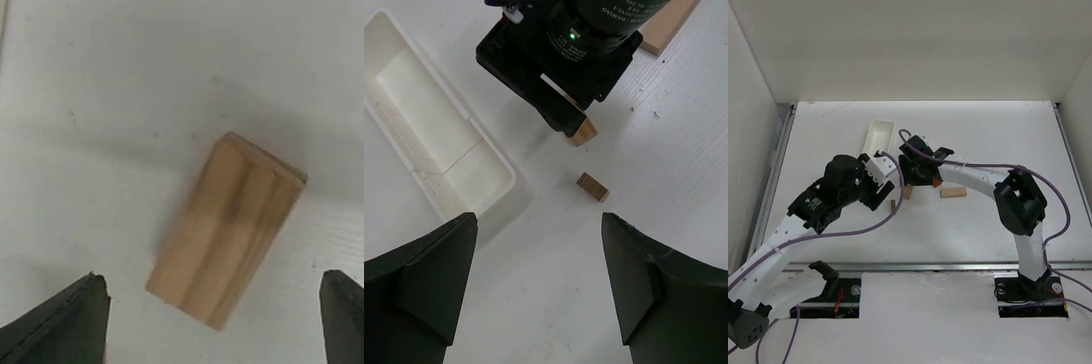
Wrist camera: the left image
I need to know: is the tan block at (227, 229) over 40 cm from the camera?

No.

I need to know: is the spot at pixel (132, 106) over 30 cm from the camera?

No.

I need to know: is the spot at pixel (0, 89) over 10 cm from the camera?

Yes.

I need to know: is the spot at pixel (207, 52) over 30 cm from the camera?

No.

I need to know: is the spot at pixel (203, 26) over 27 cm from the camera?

No.

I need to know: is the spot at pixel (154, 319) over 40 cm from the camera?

No.

